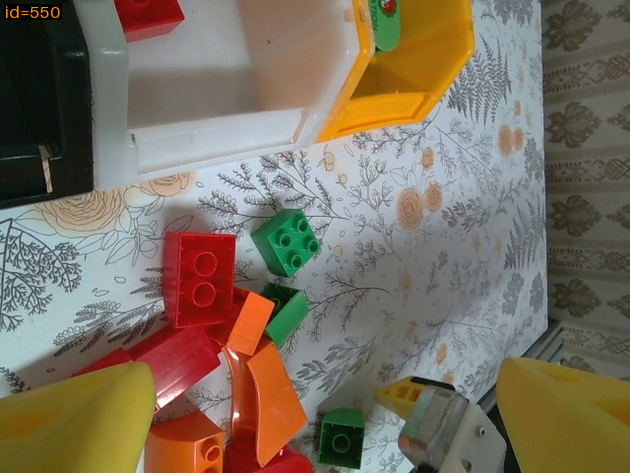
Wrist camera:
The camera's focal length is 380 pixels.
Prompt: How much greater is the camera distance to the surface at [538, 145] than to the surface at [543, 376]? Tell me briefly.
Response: Close to 18.6 inches.

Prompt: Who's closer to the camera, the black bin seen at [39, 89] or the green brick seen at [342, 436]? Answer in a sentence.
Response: The black bin is in front.

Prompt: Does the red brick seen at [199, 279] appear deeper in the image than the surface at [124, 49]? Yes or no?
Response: Yes.

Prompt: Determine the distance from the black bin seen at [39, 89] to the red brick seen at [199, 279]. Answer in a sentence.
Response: My estimate is 4.2 inches.

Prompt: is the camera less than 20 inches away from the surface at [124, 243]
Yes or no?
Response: Yes.

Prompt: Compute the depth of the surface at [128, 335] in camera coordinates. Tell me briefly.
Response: Estimated at 7.7 inches.

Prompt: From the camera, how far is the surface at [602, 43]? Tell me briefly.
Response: 20.9 inches from the camera.

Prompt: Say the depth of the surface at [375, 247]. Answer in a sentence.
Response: That's 12.7 inches.

